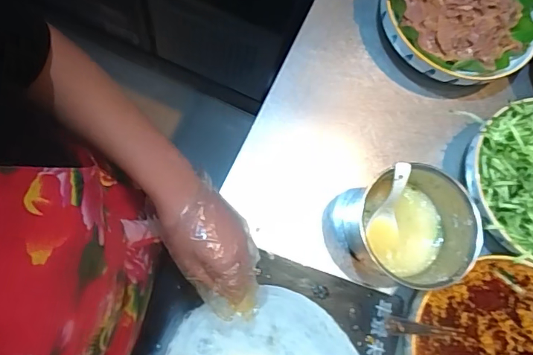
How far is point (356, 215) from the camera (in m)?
0.515
